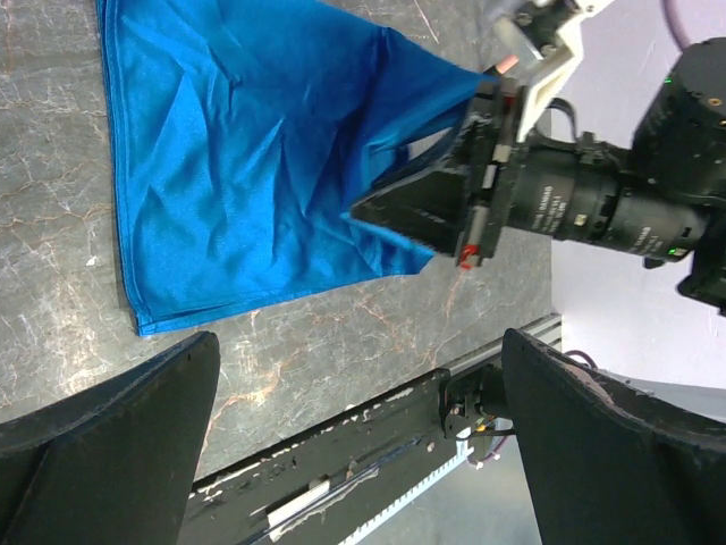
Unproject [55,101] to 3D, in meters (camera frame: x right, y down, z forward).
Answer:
(-0.168, -0.093, 0.266)

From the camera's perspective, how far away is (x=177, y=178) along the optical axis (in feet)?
1.052

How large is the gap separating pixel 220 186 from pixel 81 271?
0.108 metres

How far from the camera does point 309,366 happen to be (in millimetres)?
420

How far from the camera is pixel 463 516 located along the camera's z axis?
63.9 centimetres

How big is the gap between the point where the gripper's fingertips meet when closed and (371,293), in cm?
32.9

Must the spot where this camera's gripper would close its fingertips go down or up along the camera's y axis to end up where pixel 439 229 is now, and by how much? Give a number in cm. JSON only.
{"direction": "up", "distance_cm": 4.7}

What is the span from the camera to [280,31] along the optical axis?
0.377 metres

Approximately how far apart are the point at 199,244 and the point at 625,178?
0.266m

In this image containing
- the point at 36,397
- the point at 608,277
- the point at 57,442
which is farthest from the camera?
the point at 608,277

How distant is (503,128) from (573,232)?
74 millimetres

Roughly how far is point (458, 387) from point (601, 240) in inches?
13.96

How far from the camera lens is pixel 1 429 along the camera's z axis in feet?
0.253

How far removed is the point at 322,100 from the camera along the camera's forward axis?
0.414 m

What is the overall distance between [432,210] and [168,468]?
23.8cm

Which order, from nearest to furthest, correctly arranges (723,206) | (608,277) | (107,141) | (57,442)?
(57,442) < (723,206) < (107,141) < (608,277)

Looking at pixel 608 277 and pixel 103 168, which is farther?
pixel 608 277

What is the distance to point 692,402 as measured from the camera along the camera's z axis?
0.458m

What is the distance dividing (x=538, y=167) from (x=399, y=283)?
25.8cm

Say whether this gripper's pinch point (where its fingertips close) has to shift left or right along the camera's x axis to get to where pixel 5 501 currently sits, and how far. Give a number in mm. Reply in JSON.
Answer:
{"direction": "left", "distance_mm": 42}

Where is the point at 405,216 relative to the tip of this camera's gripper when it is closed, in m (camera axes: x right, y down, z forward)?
(0.030, -0.056, 0.176)

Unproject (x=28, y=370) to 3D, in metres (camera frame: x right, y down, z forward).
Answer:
(-0.181, 0.053, 0.263)

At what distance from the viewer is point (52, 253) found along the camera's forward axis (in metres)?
0.269

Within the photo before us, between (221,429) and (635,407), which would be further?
(221,429)

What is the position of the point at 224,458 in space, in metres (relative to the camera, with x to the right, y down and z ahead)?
(-0.103, 0.137, 0.360)

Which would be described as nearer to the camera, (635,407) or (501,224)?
(635,407)

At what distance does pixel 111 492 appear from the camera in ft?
0.277
